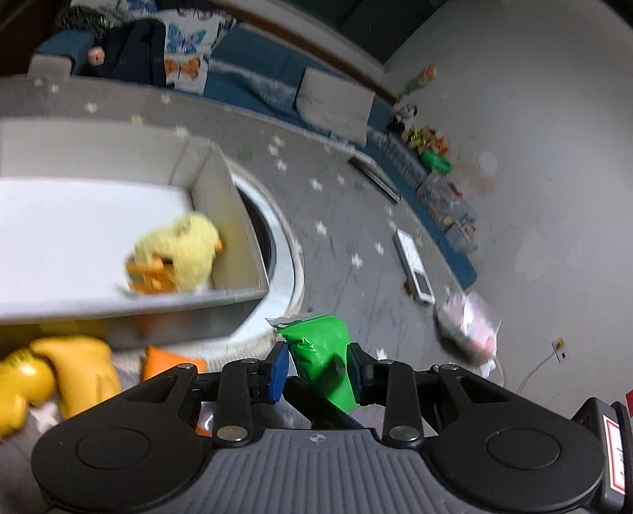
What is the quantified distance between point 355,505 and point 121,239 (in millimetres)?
273

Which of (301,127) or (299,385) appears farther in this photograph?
(301,127)

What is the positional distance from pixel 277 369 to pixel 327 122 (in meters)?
2.029

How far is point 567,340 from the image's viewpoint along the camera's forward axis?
1.423 m

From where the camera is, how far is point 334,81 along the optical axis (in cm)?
168.9

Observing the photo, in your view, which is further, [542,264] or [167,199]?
[542,264]

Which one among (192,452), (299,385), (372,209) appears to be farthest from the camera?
(372,209)

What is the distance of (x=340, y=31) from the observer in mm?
2042

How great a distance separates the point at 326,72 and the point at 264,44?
54.5cm

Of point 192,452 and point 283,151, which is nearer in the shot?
point 192,452

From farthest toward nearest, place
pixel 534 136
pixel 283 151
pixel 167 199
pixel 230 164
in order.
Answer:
1. pixel 534 136
2. pixel 283 151
3. pixel 230 164
4. pixel 167 199

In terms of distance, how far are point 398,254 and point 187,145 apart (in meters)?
0.409

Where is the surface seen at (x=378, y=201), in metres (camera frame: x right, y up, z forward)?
(0.135, 0.174, 0.641)

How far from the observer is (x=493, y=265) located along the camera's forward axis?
1.884 m

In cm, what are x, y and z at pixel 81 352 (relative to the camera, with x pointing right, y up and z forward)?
(-13.8, -4.3, 12.6)

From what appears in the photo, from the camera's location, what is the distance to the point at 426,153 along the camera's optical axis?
6.791 ft

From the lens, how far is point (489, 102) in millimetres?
1769

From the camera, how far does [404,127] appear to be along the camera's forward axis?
222.2cm

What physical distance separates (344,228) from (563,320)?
75.70 inches

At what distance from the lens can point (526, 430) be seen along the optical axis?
0.052 m

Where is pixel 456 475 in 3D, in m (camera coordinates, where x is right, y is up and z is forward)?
(0.028, -0.039, 0.044)

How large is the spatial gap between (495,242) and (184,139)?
84.78 inches

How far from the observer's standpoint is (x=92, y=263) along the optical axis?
194mm
